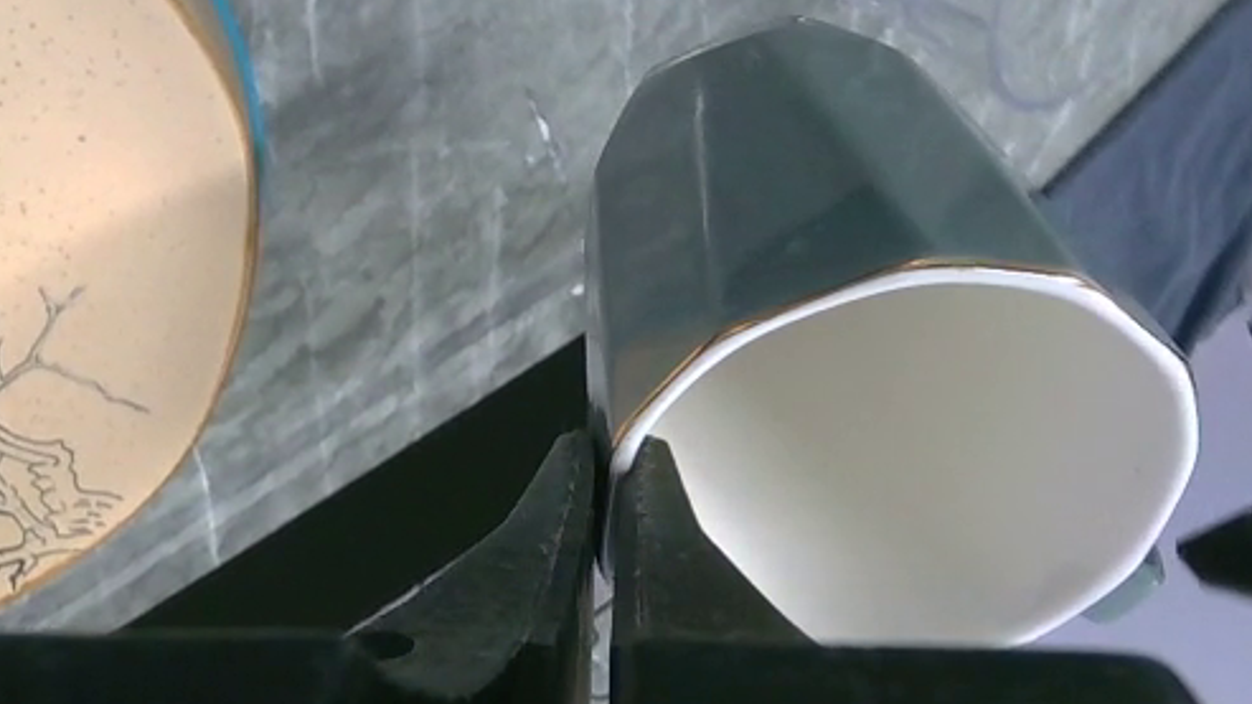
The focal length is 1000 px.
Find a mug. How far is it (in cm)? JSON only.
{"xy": [930, 435], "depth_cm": 17.6}
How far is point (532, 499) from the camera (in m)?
0.114
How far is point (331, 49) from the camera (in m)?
0.267
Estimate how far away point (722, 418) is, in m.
0.184
